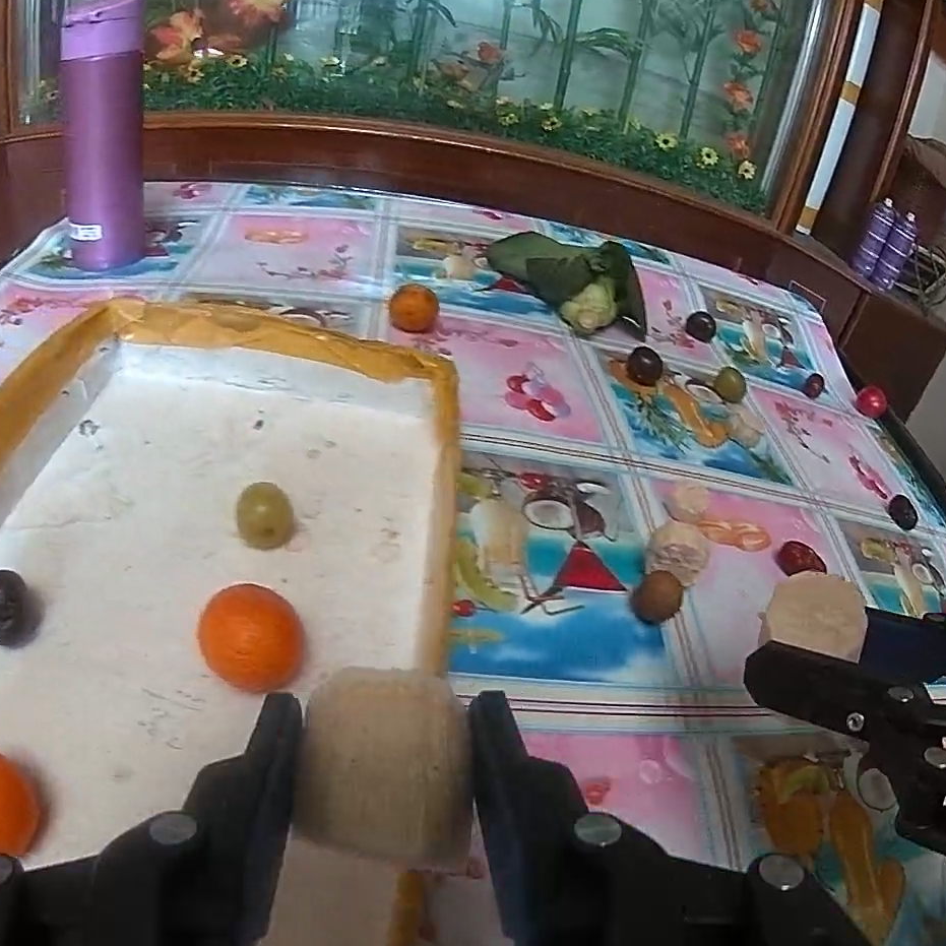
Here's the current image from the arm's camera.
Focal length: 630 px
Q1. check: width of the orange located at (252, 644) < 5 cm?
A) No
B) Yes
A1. B

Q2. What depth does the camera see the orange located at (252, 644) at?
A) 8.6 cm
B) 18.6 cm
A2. B

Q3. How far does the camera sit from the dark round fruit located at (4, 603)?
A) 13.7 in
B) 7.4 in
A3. B

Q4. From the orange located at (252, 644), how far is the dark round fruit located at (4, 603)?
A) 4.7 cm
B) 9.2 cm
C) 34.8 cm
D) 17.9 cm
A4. B

